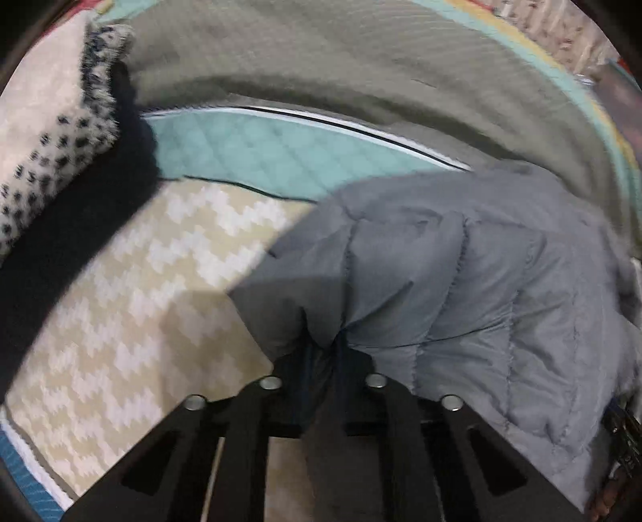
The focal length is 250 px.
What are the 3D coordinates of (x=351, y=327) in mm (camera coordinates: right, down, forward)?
(14, 25, 110)

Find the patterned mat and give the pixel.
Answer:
[141,301]

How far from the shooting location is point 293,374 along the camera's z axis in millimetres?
82

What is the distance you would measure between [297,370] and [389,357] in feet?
0.174

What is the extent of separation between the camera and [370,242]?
0.108 meters

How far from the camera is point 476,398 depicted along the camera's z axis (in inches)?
4.09

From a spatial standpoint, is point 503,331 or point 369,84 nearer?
point 503,331

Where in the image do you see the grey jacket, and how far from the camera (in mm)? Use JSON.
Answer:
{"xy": [462, 289], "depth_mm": 116}

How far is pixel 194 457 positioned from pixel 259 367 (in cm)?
7.9

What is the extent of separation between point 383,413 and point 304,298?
0.188ft

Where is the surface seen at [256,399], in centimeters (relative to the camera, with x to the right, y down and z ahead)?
(-2.0, 3.8, 6.5)

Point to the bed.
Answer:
[281, 149]

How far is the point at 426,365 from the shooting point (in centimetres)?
11.9

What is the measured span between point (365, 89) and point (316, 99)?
1.91 inches

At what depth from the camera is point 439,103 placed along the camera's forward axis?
0.190 metres

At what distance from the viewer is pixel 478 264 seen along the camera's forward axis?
11.3 cm

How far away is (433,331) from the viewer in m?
0.123

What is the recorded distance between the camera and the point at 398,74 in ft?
0.589

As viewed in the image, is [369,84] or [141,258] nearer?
[141,258]

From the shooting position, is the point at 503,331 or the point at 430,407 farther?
the point at 503,331
